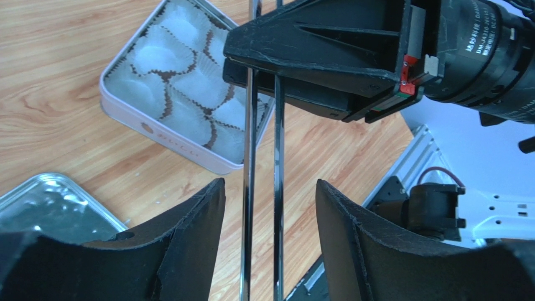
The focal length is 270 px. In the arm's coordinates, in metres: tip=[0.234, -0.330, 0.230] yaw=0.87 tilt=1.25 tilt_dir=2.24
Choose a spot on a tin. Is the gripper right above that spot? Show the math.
Tin: pixel (157, 135)
Where the gripper would land: (177, 216)
Gap right in the picture ≈ -0.040 m
Gap up in the picture ≈ 0.088 m
Picture right, in the arm's axes = (cos(yaw), sin(yaw)) = (cos(0.87), sin(0.87)) = (0.645, 0.764)
Picture up, in the arm's axes = (-sin(yaw), cos(yaw)) = (-0.764, 0.645)
Move = gap right × picture right + gap up × picture up = -0.040 × (0.645, 0.764) + 0.088 × (-0.764, 0.645) = (-0.093, 0.026) m
Target = tip + move = (0.234, -0.330) + (-0.093, 0.026) = (0.141, -0.304) m
Length of the move = √((-0.093)² + 0.026²) = 0.097 m
Lined up (within 0.02 m)? 0.097 ≥ 0.02, so no
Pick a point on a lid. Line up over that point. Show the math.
Lid: pixel (50, 207)
Where the gripper would land: (177, 216)
Gap right in the picture ≈ -0.124 m
Gap up in the picture ≈ 0.001 m
Picture right, in the arm's axes = (cos(yaw), sin(yaw)) = (cos(0.87), sin(0.87)) = (0.645, 0.764)
Picture up, in the arm's axes = (-sin(yaw), cos(yaw)) = (-0.764, 0.645)
Move = gap right × picture right + gap up × picture up = -0.124 × (0.645, 0.764) + 0.001 × (-0.764, 0.645) = (-0.081, -0.094) m
Target = tip + move = (0.234, -0.330) + (-0.081, -0.094) = (0.153, -0.424) m
Length of the move = √((-0.081)² + (-0.094)²) = 0.124 m
Lined up before moving (within 0.02 m)? 0.124 ≥ 0.02, so no
